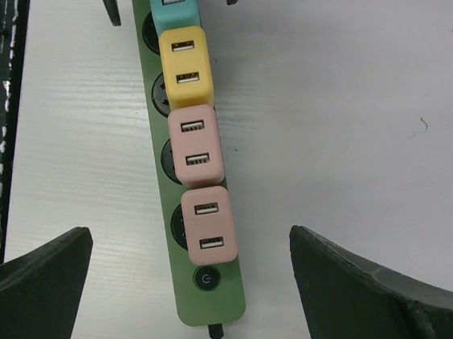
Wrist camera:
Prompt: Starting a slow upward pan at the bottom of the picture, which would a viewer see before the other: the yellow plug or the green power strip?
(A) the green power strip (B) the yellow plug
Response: (A)

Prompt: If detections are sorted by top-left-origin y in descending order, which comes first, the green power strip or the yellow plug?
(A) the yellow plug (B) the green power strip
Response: (B)

